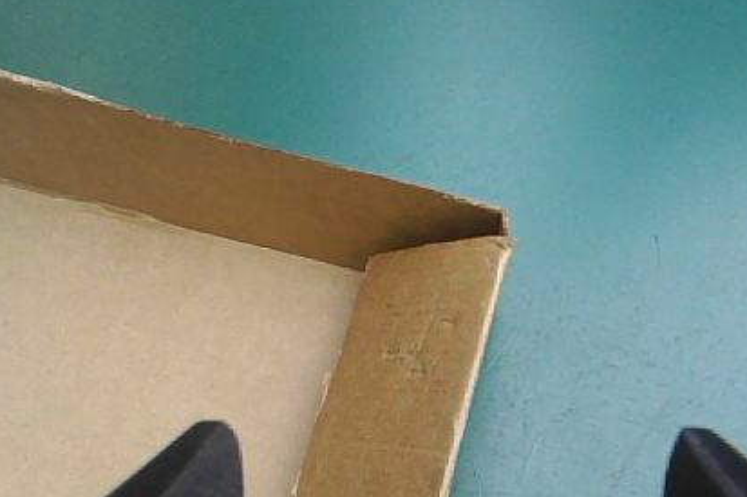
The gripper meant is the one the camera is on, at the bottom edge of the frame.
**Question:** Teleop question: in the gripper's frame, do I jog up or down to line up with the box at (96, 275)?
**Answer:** down

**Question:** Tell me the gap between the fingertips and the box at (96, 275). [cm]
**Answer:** 37.9 cm

